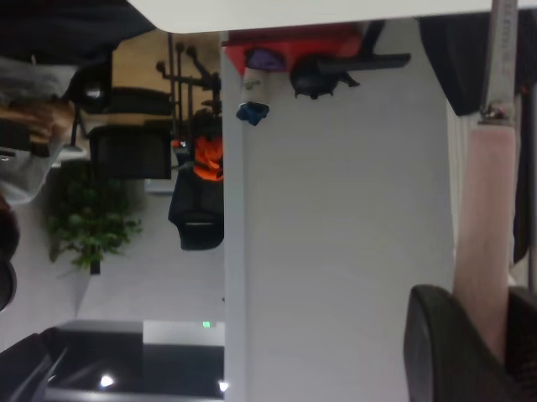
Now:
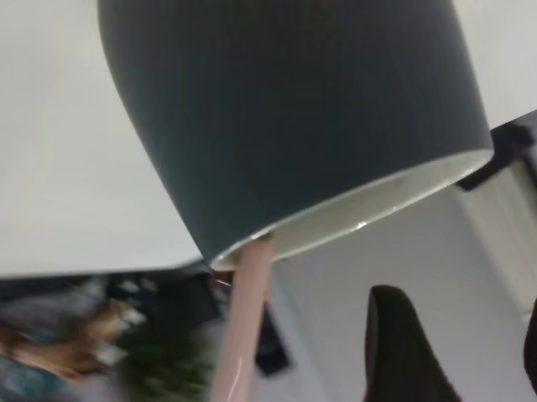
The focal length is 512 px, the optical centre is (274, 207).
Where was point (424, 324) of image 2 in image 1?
[361, 229]
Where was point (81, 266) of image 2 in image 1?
out of view
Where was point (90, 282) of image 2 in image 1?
[57, 68]
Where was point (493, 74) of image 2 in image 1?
out of view
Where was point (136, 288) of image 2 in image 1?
[101, 99]
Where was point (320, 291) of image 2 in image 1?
[278, 167]
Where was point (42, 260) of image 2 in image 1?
out of view
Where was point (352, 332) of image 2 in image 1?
[293, 215]
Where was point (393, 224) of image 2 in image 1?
[372, 129]
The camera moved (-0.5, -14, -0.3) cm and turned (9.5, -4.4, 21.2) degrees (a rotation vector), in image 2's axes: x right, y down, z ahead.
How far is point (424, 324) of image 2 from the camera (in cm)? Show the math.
Match in image 1: (361, 229)
Lens distortion: small
Without the rotation = (361, 229) rotated by (-9.5, 4.4, -21.2) degrees = (421, 273)
Parallax in y = 273 - 324 = -51 px
Pixels from centre = 273 - 207 = 66 px
Depth = (focal length × move down - pixels from centre × move ahead) / parallax = (512 × (-14) - 66 × (-0.3)) / (-51) = (-7168 - (-19.8)) / (-51) = -7148.2 / (-51) = 140.2 cm
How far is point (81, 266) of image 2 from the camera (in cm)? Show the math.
Match in image 1: out of view, so can't triangulate
Depth by eye ≈ 53.1 cm
